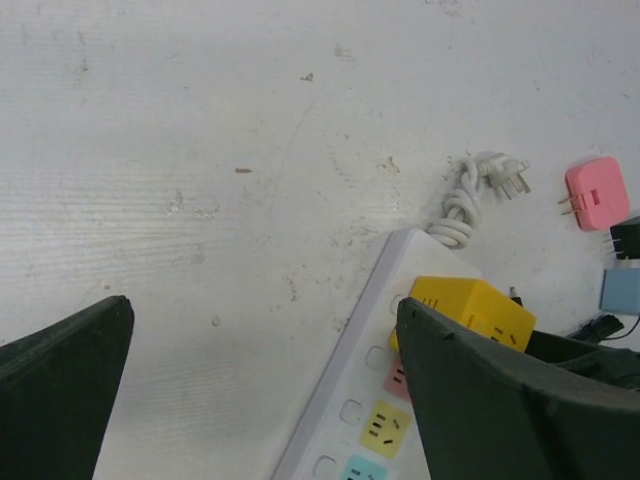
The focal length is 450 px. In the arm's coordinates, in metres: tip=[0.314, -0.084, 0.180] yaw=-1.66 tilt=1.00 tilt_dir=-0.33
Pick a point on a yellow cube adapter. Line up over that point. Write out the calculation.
Yellow cube adapter: pixel (461, 297)
Spot straight below the gripper: (188, 293)
Offset right in the image ≈ 0.161 m
Offset up in the image ≈ -0.001 m
Image right, in the arm's axes = (cos(yaw), sin(yaw)) = (cos(-1.66), sin(-1.66)) = (-0.089, -0.996)
Image up, in the arm's axes = (-sin(yaw), cos(yaw)) = (0.996, -0.089)
Move = offset right * image right + offset up * image up = 0.161 * (-0.089, -0.996) + (-0.001) * (0.996, -0.089) = (-0.015, -0.160) m
New position = tip + move = (0.314, -0.084) + (-0.015, -0.160) = (0.299, -0.244) m
Length of the move = sqrt((-0.015)^2 + (-0.160)^2) = 0.161 m
Lined up to begin with (within 0.02 m)? 0.161 >= 0.02, so no
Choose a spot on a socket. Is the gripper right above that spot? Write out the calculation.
Socket: pixel (388, 423)
Spot straight below the gripper: (188, 293)
Offset right in the image ≈ 0.142 m
Offset up in the image ≈ -0.094 m
Image right, in the arm's axes = (cos(yaw), sin(yaw)) = (cos(-1.66), sin(-1.66)) = (-0.089, -0.996)
Image up, in the arm's axes = (-sin(yaw), cos(yaw)) = (0.996, -0.089)
Move = offset right * image right + offset up * image up = 0.142 * (-0.089, -0.996) + (-0.094) * (0.996, -0.089) = (-0.106, -0.133) m
New position = tip + move = (0.314, -0.084) + (-0.106, -0.133) = (0.208, -0.217) m
Length of the move = sqrt((-0.106)^2 + (-0.133)^2) = 0.170 m
Lined up (within 0.02 m)? 0.170 >= 0.02, so no
